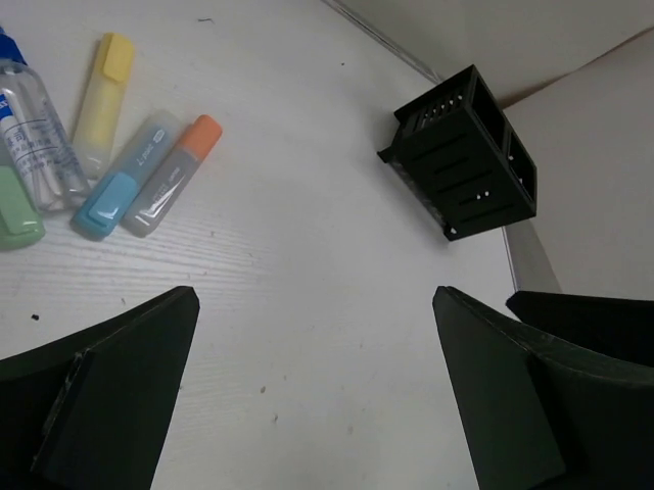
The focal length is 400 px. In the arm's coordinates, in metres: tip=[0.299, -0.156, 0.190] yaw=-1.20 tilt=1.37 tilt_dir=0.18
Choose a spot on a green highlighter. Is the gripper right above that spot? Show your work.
Green highlighter: at (21, 225)
Going straight down, the gripper lands at: (141, 350)
Offset right in the image ~ -0.085 m
Offset up in the image ~ 0.061 m
Image right, in the arm's axes = (cos(yaw), sin(yaw)) = (cos(-1.20), sin(-1.20)) = (0.362, -0.932)
Image up, in the arm's axes = (-sin(yaw), cos(yaw)) = (0.932, 0.362)
Move = offset right * image right + offset up * image up = -0.085 * (0.362, -0.932) + 0.061 * (0.932, 0.362) = (0.026, 0.101) m
Goal = tip + move = (0.299, -0.156) + (0.026, 0.101) = (0.325, -0.055) m
Length of the move = sqrt(0.026**2 + 0.101**2) = 0.104 m
Lined up (within 0.02 m)? 0.104 >= 0.02, so no
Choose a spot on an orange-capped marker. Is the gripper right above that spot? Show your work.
Orange-capped marker: at (198, 140)
Going straight down, the gripper lands at: (141, 350)
Offset right in the image ~ 0.009 m
Offset up in the image ~ 0.169 m
Image right, in the arm's axes = (cos(yaw), sin(yaw)) = (cos(-1.20), sin(-1.20)) = (0.362, -0.932)
Image up, in the arm's axes = (-sin(yaw), cos(yaw)) = (0.932, 0.362)
Move = offset right * image right + offset up * image up = 0.009 * (0.362, -0.932) + 0.169 * (0.932, 0.362) = (0.161, 0.053) m
Goal = tip + move = (0.299, -0.156) + (0.161, 0.053) = (0.460, -0.103) m
Length of the move = sqrt(0.161**2 + 0.053**2) = 0.169 m
Lined up (within 0.02 m)? 0.169 >= 0.02, so no
